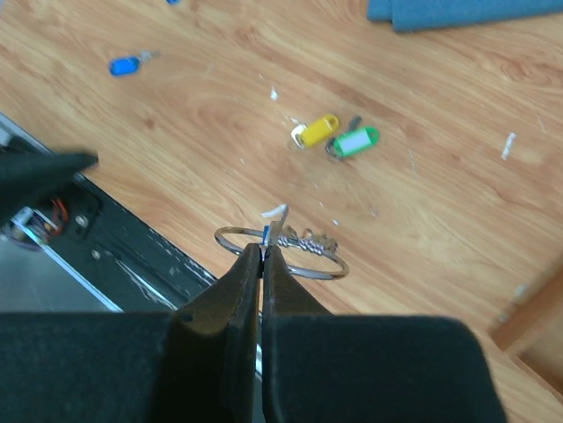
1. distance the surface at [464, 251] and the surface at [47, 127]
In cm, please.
58 cm
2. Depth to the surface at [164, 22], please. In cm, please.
45 cm
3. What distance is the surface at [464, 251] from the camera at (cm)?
36 cm
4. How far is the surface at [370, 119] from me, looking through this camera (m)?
0.38 m
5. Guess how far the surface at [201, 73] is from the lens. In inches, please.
17 in
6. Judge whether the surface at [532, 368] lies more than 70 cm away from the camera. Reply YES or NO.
NO
